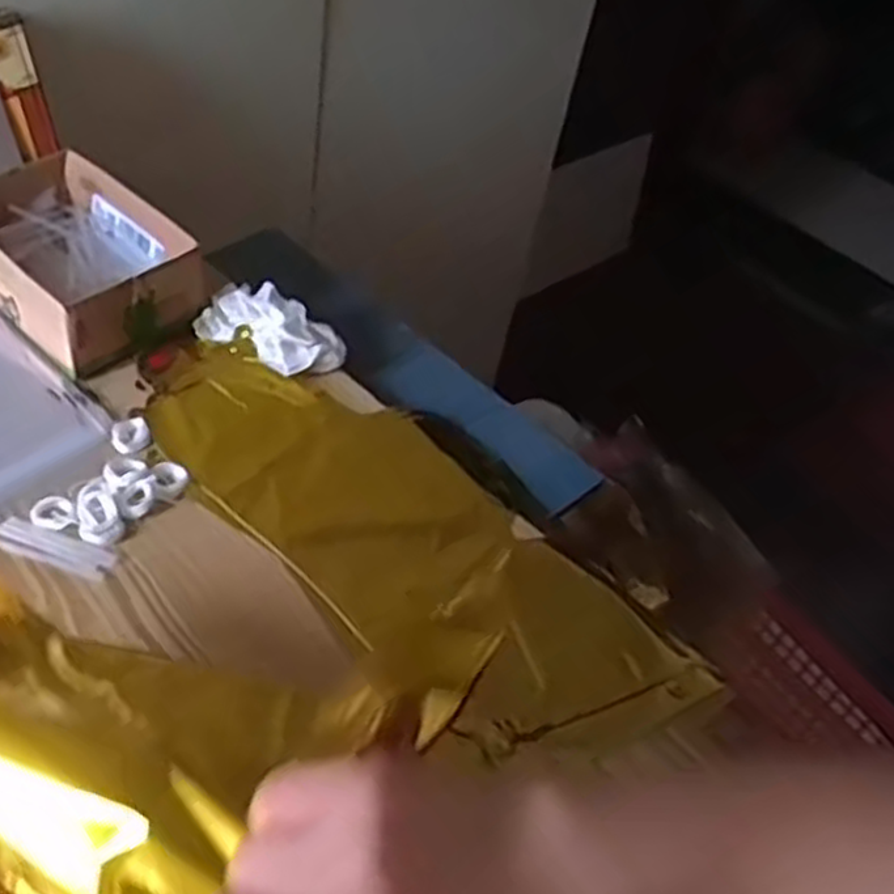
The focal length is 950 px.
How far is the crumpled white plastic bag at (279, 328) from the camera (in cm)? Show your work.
Edges: (212, 300), (346, 358)
Physical span ≈ 11.3 cm
Span in pixels = √((346 − 212)² + (358 − 300)²) = 146 px
Distance = focal length × physical span / span in pixels = 950 × 11.3 / 146 = 73.5 cm
